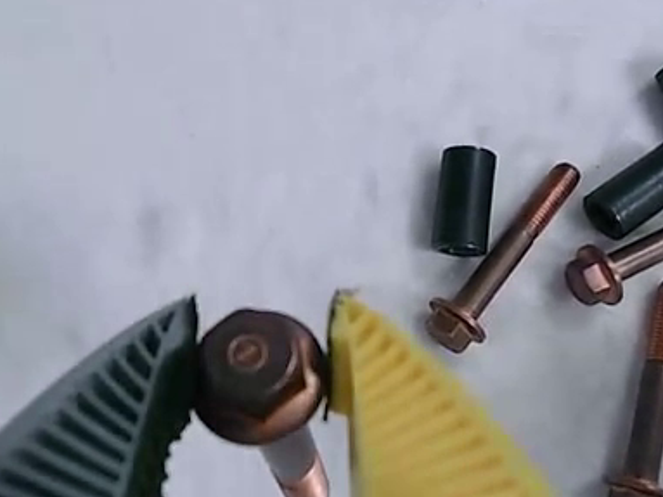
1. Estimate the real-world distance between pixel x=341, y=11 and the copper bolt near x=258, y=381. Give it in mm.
Around 198 millimeters.
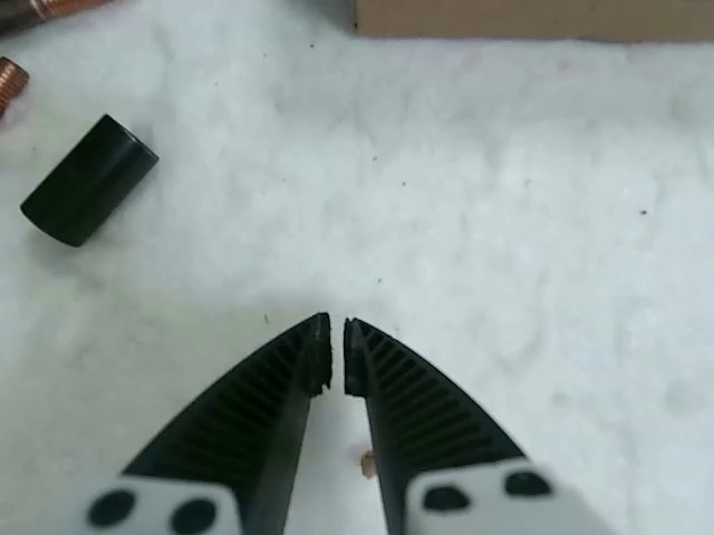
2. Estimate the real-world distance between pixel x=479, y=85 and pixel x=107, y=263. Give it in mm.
Around 114 millimeters.
